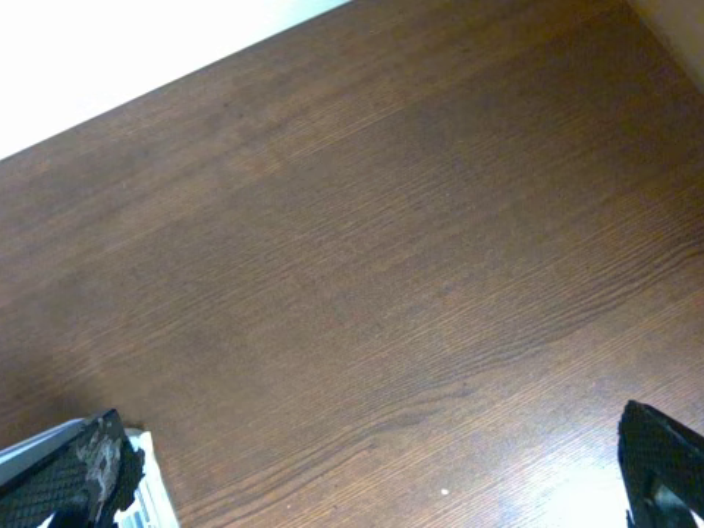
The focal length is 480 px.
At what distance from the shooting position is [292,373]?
428 millimetres

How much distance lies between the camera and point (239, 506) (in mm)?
401

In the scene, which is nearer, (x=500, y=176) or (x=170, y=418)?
(x=170, y=418)

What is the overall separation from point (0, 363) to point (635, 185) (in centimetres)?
62.9

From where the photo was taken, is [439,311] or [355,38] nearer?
[439,311]

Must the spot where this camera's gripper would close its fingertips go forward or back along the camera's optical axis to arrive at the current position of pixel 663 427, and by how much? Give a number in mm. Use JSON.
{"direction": "back", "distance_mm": 17}

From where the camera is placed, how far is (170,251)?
46.0 centimetres

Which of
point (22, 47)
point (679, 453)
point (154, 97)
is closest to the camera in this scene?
point (679, 453)

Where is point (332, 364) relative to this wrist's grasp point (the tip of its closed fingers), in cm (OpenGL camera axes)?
(-1.8, -5.6, -33.5)

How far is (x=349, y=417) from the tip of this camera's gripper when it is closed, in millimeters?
338

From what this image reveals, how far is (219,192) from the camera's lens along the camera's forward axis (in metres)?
0.47

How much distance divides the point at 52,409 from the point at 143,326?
10.5cm

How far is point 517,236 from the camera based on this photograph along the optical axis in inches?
18.01

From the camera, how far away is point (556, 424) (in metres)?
0.41

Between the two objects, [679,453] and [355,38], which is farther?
[355,38]

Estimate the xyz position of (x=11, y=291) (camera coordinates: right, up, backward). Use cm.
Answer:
(-32.5, -2.6, -45.1)

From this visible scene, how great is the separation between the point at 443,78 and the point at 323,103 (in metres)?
0.13

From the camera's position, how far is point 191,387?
1.399ft

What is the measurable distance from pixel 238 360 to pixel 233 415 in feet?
0.16

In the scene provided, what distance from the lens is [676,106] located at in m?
0.49

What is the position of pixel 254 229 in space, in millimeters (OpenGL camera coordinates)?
(-95, 34, -465)

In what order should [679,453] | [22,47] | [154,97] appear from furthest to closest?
[154,97] > [22,47] > [679,453]

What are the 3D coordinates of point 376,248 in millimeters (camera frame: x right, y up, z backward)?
(23, 15, -457)

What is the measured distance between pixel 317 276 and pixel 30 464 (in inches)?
14.96

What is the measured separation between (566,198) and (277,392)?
0.33m

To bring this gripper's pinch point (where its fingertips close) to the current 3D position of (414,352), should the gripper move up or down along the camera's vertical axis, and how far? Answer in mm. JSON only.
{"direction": "down", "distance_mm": 46}

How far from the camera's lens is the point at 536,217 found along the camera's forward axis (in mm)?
463
